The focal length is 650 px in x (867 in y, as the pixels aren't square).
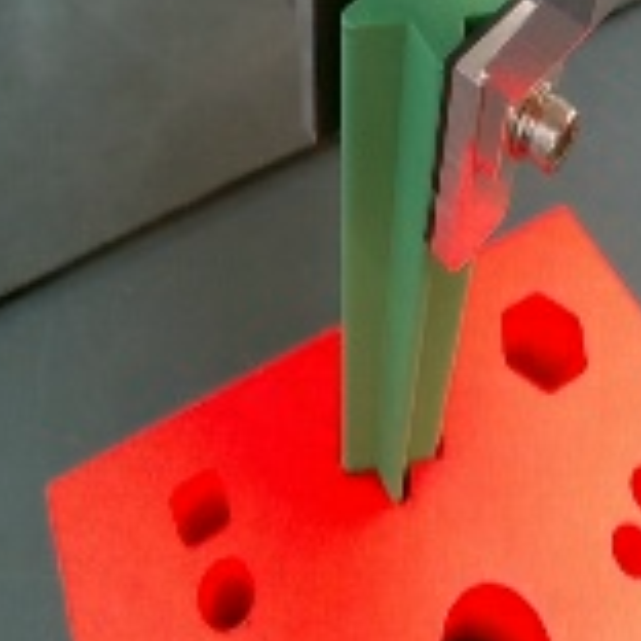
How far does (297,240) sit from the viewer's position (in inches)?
13.54

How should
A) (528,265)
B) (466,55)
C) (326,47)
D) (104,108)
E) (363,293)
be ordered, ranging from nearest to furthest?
(466,55)
(326,47)
(363,293)
(528,265)
(104,108)

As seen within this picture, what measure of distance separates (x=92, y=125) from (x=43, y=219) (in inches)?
1.68

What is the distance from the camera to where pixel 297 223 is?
0.35 metres

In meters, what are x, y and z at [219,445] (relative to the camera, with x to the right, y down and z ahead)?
(-0.036, 0.034, 0.237)

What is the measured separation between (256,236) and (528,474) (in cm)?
17.6

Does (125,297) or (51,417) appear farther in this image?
(125,297)

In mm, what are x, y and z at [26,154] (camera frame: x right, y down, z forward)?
(-142, -61, 318)

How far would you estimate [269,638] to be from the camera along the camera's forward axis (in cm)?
20.6

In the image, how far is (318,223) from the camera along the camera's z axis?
348 mm

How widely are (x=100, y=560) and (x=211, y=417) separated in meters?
0.05

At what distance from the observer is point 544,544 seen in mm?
216

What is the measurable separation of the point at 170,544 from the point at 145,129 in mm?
177

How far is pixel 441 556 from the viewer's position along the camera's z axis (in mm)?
216

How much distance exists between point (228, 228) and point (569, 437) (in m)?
0.20

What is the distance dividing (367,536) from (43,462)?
0.15 meters

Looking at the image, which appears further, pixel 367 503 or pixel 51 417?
pixel 51 417

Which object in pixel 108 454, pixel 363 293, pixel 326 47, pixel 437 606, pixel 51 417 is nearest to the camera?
pixel 326 47

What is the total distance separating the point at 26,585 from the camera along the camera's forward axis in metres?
0.27

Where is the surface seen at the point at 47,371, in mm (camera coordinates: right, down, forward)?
(-129, 18, 311)

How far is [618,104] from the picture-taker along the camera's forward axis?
387mm

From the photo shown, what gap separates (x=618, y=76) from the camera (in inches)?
15.70

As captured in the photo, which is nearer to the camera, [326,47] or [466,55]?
[466,55]
